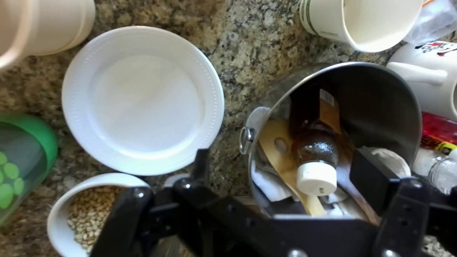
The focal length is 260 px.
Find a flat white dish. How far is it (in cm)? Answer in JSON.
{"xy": [146, 103], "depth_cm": 33.0}
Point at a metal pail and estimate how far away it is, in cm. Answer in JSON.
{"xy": [385, 92], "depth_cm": 28.0}
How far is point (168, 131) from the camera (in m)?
0.348
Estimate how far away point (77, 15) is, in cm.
22.9
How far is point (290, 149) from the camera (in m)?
0.319
